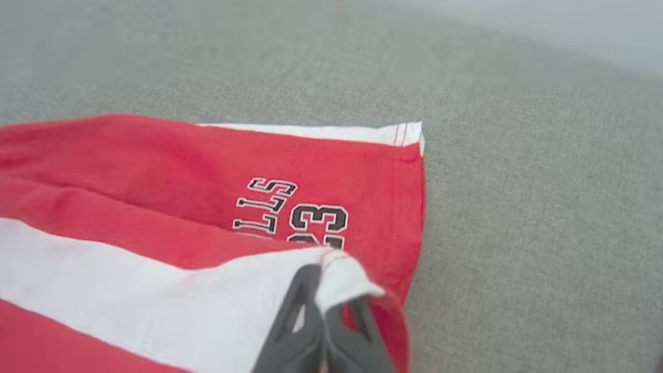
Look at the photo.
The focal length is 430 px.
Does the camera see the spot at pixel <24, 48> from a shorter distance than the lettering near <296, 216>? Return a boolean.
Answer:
False
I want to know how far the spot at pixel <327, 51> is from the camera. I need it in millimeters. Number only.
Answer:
353
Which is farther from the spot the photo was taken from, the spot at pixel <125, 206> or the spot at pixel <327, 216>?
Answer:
spot at pixel <327, 216>
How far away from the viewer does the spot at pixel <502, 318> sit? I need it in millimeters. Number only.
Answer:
219
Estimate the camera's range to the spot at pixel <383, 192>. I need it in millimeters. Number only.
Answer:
260
